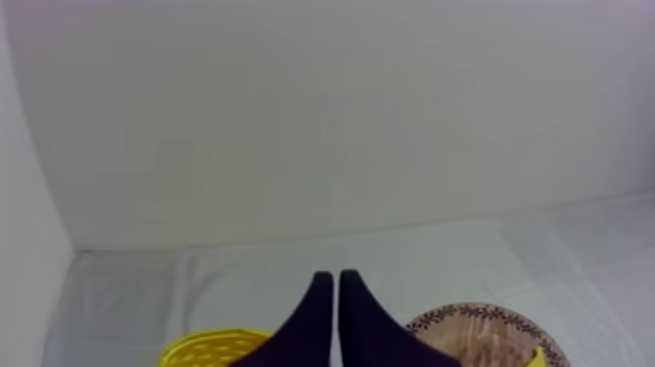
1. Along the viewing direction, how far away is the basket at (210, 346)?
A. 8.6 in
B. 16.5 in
B
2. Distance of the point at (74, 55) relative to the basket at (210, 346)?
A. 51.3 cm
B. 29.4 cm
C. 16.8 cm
A
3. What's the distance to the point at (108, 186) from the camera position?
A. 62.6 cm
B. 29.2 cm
A
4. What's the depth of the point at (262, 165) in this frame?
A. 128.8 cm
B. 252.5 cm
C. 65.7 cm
C
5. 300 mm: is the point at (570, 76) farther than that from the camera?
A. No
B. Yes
B
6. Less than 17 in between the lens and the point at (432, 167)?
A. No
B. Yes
A
